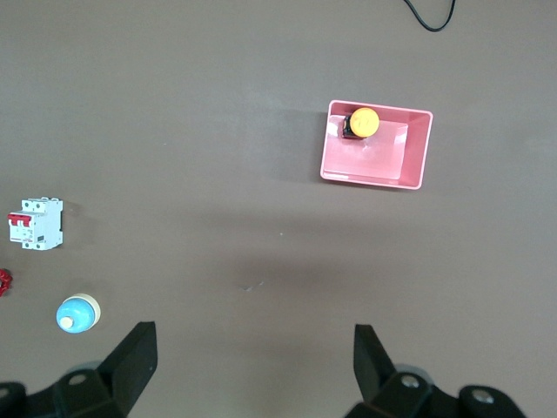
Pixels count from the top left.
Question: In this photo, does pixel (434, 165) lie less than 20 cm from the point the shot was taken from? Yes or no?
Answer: No.

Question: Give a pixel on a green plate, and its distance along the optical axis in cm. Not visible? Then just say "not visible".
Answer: not visible

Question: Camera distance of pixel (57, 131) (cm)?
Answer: 54.0

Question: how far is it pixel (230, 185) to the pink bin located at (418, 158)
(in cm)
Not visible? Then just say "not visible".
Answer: 29.0

